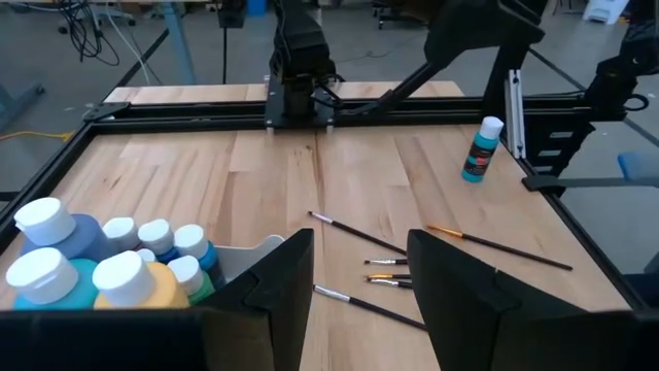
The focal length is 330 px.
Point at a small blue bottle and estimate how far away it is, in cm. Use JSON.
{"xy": [486, 139], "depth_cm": 46.4}
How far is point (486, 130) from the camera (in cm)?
45.9
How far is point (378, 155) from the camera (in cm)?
56.0
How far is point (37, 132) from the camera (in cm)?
205.6
